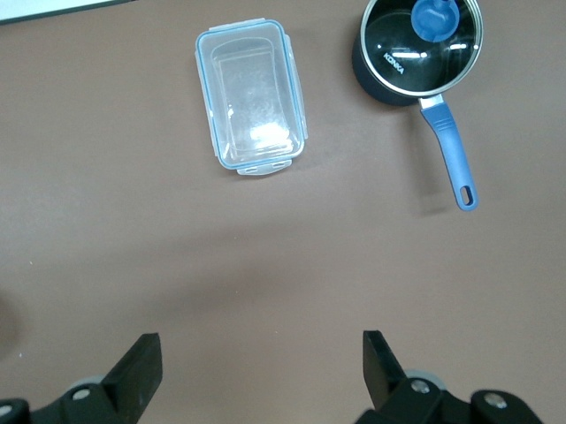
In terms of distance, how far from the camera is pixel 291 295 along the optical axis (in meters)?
0.60

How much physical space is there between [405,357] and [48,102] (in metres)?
0.76

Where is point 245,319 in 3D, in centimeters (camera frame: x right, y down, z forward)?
(-7.0, 18.6, 60.0)

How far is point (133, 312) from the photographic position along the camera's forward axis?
60.0 cm

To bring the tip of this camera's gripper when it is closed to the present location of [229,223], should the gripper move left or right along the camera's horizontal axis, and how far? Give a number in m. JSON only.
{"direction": "left", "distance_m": 0.084}

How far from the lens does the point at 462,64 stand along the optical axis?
487 mm

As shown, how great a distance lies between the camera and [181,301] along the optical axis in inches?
23.55

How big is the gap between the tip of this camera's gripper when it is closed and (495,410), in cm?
9.9

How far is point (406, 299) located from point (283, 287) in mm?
217

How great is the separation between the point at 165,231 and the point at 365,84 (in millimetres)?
412

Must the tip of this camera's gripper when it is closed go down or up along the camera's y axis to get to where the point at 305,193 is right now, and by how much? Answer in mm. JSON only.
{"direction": "up", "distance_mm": 93}

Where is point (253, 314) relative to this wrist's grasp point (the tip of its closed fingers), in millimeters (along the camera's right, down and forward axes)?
(-45, 118, 435)

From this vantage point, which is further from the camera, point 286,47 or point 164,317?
point 164,317

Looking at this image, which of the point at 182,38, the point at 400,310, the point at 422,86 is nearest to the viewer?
the point at 422,86

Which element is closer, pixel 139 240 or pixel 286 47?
pixel 286 47

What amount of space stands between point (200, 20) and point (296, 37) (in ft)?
0.53

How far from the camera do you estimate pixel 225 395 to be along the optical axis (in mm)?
613

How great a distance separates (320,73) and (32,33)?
48.0cm

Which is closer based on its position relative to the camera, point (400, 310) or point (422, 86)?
point (422, 86)

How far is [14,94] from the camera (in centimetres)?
56.7

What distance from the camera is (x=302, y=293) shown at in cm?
59.6

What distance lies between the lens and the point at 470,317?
60.0 centimetres

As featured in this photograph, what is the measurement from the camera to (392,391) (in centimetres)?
11.1

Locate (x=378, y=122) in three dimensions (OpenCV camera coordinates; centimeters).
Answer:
(15.6, -15.3, 57.2)

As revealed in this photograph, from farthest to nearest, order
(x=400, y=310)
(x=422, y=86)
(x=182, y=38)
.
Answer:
(x=400, y=310)
(x=182, y=38)
(x=422, y=86)

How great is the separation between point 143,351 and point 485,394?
0.387 ft

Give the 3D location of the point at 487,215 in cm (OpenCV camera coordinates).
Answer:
(34.8, 0.4, 58.5)
